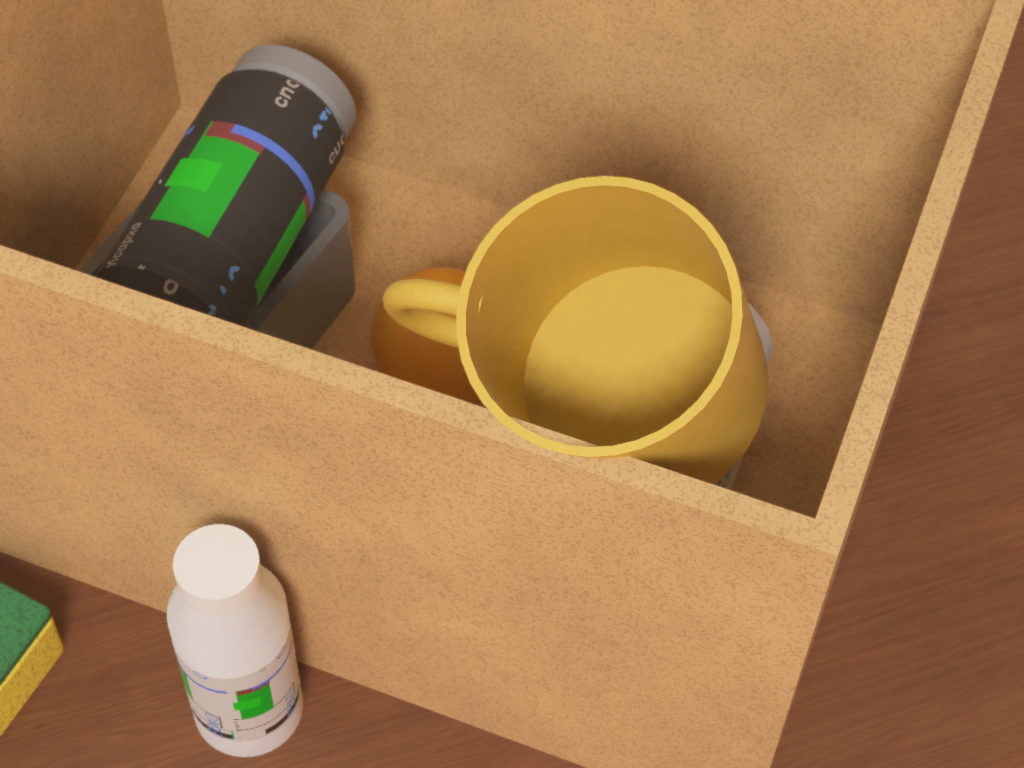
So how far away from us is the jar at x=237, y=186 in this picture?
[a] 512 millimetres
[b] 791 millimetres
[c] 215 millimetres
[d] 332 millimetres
b
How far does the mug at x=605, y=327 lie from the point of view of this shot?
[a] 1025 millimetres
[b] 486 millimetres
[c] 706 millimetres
c
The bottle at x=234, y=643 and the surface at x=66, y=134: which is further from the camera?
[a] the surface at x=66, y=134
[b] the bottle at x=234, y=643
a
